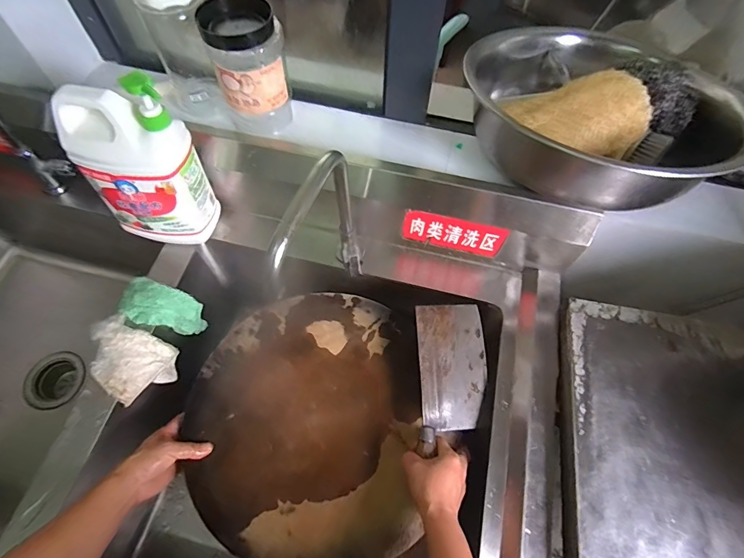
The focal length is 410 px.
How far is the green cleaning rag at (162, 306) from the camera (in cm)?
63.0
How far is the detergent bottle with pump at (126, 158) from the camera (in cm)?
55.3
